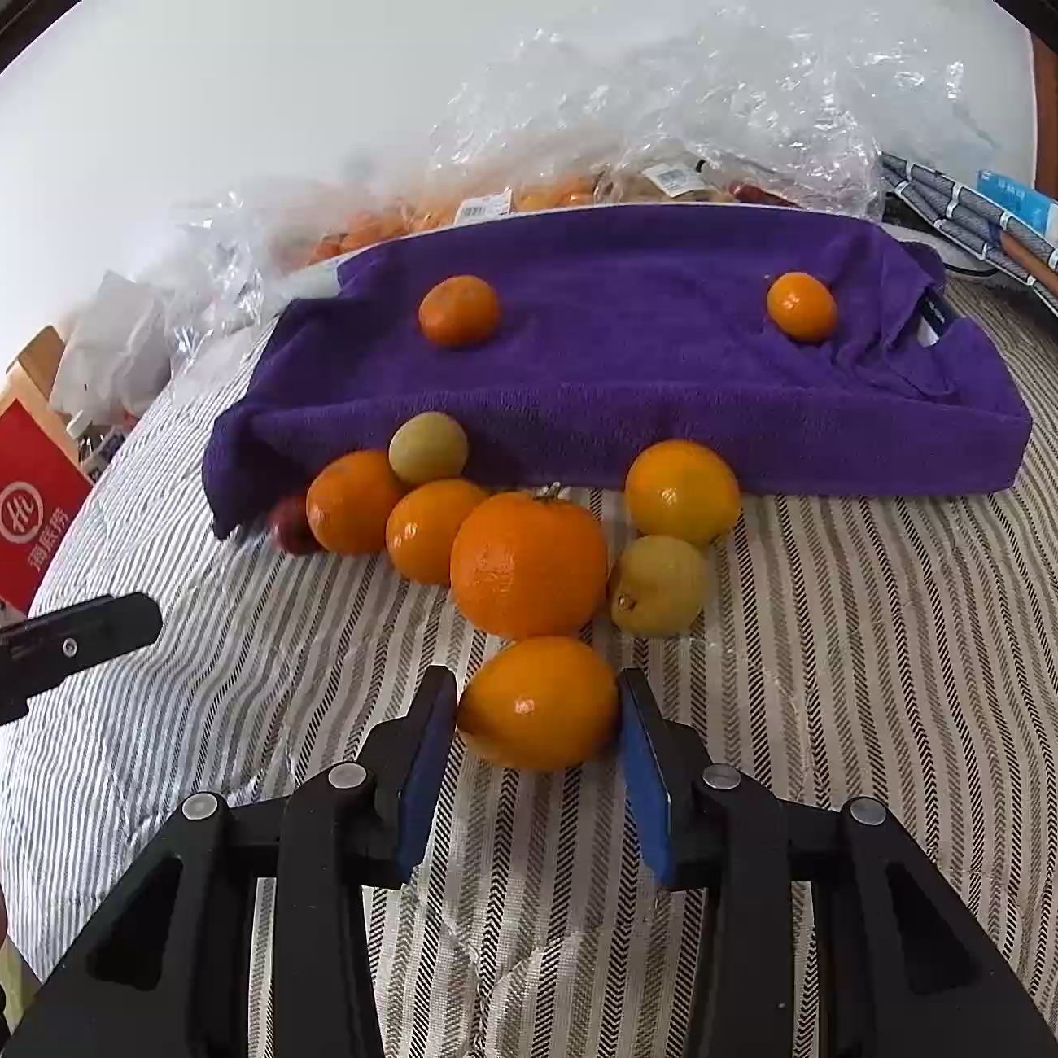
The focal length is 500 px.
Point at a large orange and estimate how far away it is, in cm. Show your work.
Position in the image: (529, 564)
Opposite edges: (450, 567), (608, 567)
Size in pixels = 608 - 450 = 158 px
Real size: about 4.1 cm
Distance from the camera = focal length * real size / size in pixels = 500 * 4.1 / 158 = 13.0 cm
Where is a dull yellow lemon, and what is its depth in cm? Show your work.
Position in the image: (659, 584)
Opposite edges: (654, 637), (666, 535)
Size in pixels = sqrt((666 - 654)^2 + (637 - 535)^2) = 103 px
Real size: about 2.7 cm
Distance from the camera = focal length * real size / size in pixels = 500 * 2.7 / 103 = 13.1 cm
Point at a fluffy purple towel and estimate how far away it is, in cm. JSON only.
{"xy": [649, 351], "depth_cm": 20.8}
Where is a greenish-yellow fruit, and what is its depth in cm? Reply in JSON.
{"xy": [427, 446], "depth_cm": 15.3}
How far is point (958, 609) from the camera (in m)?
0.115
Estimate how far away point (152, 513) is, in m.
0.242
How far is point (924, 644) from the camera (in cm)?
11.4
